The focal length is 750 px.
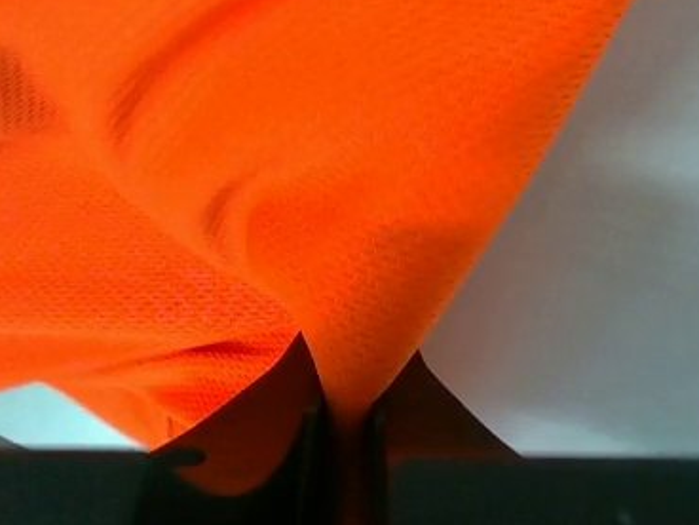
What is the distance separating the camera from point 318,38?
0.437ft

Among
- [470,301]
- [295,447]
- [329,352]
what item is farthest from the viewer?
[470,301]

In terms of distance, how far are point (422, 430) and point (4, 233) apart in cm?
16.3

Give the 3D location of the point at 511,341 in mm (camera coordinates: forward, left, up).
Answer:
(187, -41, -20)

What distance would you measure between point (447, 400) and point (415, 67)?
5.8 cm

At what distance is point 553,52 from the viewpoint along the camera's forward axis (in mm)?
116

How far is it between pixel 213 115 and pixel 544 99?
66 millimetres

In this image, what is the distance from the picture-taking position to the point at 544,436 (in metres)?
0.197

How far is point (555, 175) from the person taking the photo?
0.522 feet

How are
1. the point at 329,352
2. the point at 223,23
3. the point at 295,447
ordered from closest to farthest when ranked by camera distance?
the point at 295,447 < the point at 329,352 < the point at 223,23

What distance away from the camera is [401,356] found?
0.111 m

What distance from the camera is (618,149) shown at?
0.149m

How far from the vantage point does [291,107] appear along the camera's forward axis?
0.138 meters

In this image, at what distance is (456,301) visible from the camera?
0.190 meters

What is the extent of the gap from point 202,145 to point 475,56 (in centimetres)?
6.1

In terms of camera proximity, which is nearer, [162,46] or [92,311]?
[162,46]

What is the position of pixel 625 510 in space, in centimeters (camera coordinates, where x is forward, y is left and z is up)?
(3.2, -1.2, -1.1)

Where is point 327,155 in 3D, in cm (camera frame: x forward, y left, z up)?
(13.3, 0.4, 1.9)

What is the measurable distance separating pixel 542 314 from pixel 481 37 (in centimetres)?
8.2

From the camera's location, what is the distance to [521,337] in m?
0.185

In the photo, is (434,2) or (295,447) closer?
(295,447)

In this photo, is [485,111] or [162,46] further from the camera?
[162,46]

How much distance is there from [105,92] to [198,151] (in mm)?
25
